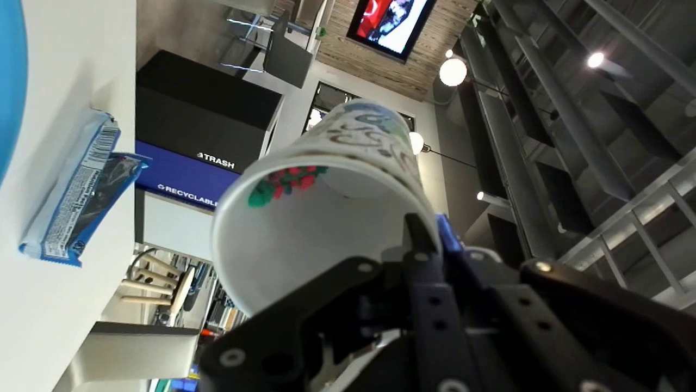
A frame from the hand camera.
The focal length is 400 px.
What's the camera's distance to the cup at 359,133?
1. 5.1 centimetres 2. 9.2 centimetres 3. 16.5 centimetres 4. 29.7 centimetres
3
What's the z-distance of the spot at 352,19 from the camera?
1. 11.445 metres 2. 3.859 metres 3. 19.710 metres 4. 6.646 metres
2
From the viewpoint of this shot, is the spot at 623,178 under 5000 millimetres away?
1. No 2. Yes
2
